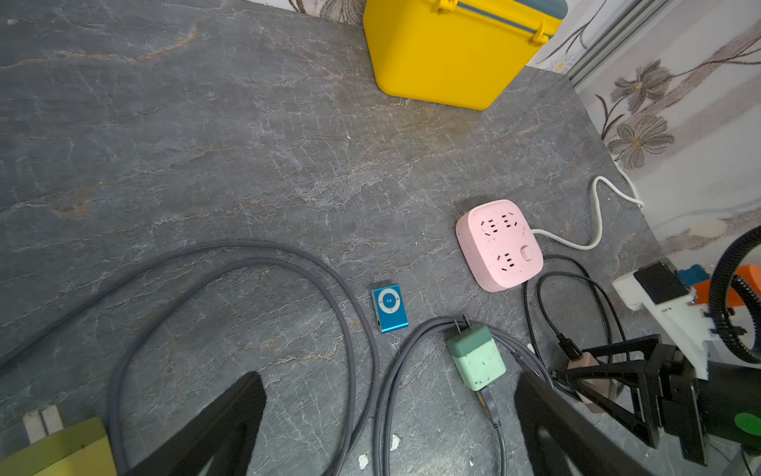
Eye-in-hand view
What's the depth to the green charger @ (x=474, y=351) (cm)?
25.6 centimetres from the camera.
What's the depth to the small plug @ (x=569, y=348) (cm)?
31.8 centimetres from the camera.
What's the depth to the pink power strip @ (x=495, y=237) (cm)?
31.9 centimetres from the camera.
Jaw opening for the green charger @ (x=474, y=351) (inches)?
Approximately 1.7 inches.
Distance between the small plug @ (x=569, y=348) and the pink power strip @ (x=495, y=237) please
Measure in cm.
Just about 15.2 centimetres.
